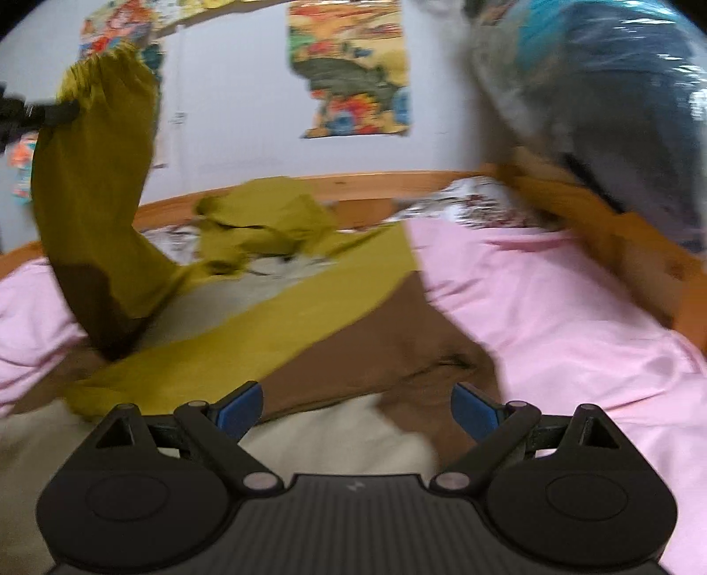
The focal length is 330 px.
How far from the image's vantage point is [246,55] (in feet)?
1.94

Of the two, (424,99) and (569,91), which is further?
(424,99)

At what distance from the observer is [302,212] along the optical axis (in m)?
0.53

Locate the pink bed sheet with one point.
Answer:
(553,319)

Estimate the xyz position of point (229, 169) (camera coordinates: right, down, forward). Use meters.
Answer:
(-0.299, -0.318, 0.687)

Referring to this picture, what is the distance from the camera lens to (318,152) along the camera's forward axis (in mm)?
672

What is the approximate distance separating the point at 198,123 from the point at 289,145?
253 mm

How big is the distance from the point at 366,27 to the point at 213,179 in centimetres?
52.4

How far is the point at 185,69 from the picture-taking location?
0.60 metres

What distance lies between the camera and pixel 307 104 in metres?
0.64

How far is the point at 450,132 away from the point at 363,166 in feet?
0.71

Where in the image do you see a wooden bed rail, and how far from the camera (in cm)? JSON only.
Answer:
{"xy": [376, 182], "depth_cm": 62.0}

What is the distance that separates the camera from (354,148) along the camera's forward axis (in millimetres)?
667

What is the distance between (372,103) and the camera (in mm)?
632

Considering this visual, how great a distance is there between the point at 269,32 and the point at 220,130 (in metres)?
0.28

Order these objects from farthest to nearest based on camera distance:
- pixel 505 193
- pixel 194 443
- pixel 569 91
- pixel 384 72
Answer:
1. pixel 384 72
2. pixel 505 193
3. pixel 569 91
4. pixel 194 443

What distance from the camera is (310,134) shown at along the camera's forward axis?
0.66 metres

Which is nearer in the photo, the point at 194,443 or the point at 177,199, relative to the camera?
the point at 194,443

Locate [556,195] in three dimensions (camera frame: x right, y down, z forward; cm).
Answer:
(31.0, -16.7, 41.7)
